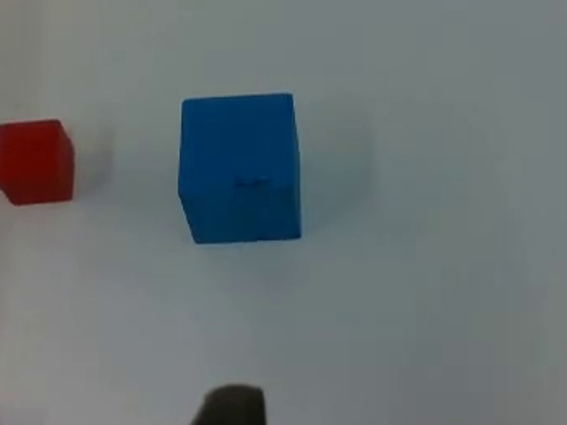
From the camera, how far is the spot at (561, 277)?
44.6cm.

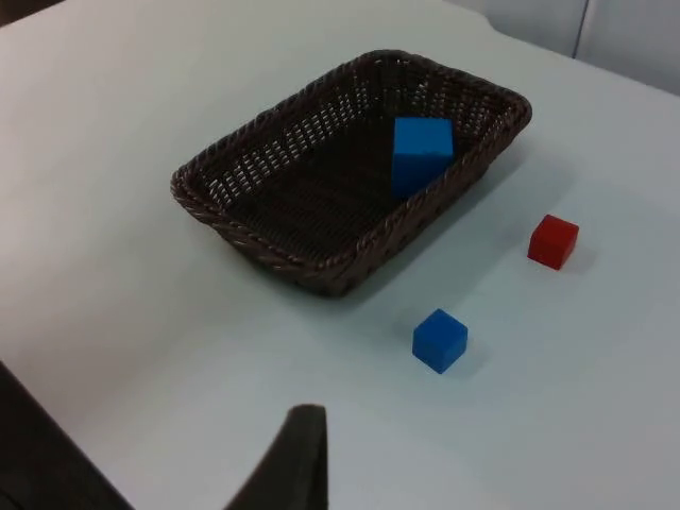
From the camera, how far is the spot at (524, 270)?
54.2cm.

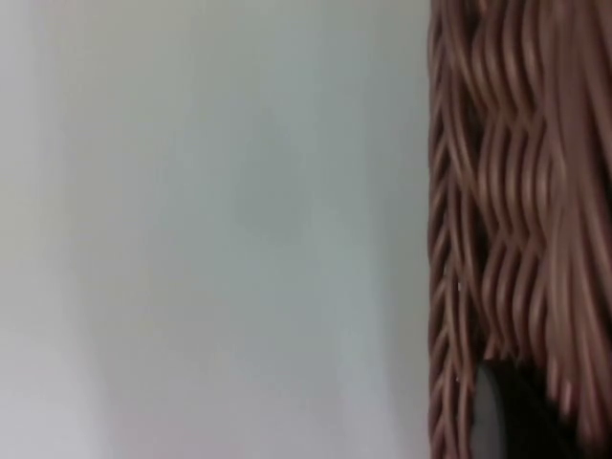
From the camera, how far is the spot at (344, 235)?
26.9cm.

